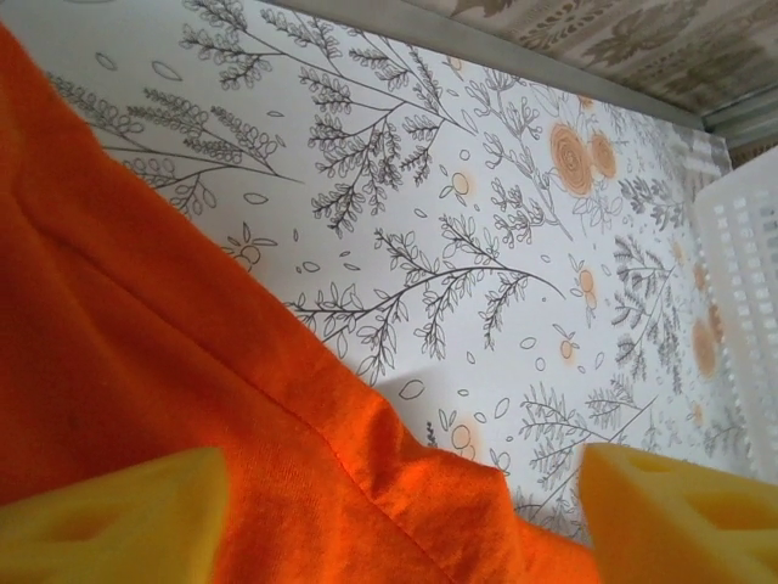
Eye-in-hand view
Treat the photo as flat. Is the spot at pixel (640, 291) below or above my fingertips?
above
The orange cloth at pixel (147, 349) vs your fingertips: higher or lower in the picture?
higher
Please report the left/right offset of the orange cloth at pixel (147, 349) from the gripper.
left: 2.1 in
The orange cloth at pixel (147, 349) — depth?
about 3.9 in
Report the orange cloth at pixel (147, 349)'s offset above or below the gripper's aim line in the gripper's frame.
up: 0.7 in
